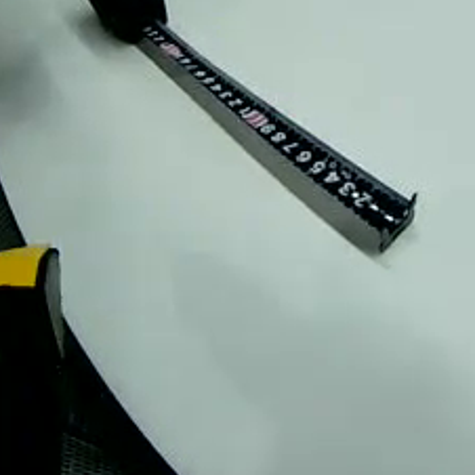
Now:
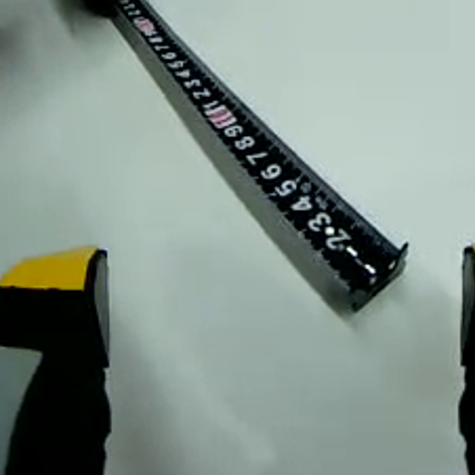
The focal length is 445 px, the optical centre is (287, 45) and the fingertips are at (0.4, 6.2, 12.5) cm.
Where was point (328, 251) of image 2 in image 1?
[357, 208]
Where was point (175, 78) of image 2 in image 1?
[210, 91]
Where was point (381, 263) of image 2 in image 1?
[397, 212]
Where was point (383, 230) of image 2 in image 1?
[396, 188]
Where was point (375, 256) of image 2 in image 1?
[392, 208]
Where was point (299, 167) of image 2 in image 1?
[325, 150]
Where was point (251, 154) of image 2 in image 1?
[285, 145]
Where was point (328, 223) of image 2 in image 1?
[354, 189]
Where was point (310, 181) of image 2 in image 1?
[335, 160]
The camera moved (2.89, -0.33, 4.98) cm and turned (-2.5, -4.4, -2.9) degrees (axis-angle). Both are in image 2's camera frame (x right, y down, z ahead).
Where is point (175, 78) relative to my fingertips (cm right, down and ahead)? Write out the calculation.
In image 1: (210, 91)
Lens distortion: small
With the camera's turn undone = (210, 91) rotated by (2.5, 4.4, 2.9) degrees = (243, 68)
Parallax in x = 243 - 175 = 68 px
Pixels from centre = 243 - 287 = -44 px
Depth = (focal length * move right - pixels from centre * move ahead) / parallax = (445 * 2.89 - (-44) * 4.98) / 68 = (1286.05 - (-219.12)) / 68 = 1505.17 / 68 = 22.1 cm
Right of the camera = (x - centre x) * depth / focal length = (175 - 287) * 22.1 / 445 = -5.6 cm
Down from the camera = (y - centre y) * depth / focal length = (78 - 45) * 22.1 / 445 = 1.6 cm
From the fingertips = (right, down, depth) - fingertips = (-5.6, 1.6, 22.1) - (0.4, 6.2, 12.5) = (-6.0, -4.6, 9.6) cm
Between the fingers? no
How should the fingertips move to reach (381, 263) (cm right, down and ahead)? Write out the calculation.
In image 1: (397, 212)
Lens distortion: too large to triangulate
Depth by eye: about 13.2 cm
Right of the camera: about 3.1 cm
Down from the camera: about 7.2 cm
From the fingertips = (right, down, depth) - fingertips = (3.1, 7.2, 13.2) - (0.4, 6.2, 12.5) = (2.7, 1.0, 0.7) cm
Between the fingers? maybe
